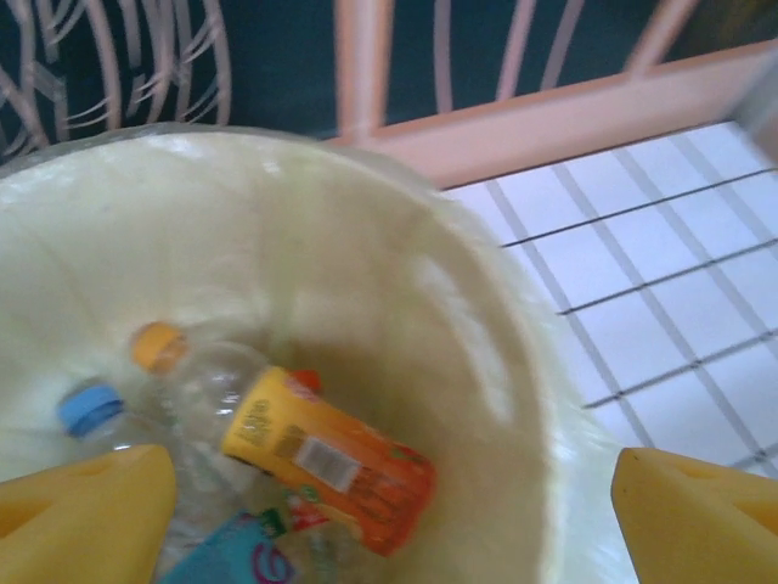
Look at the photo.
Of the blue cap near x=88, y=408 and the bottle near x=238, y=406, how many sit further left in the photo than the bottle near x=238, y=406: one or none?
one
Of the blue cap near x=88, y=408 or the bottle near x=238, y=406, which one would someone be wrong to call the one on the right in this photo?
the blue cap
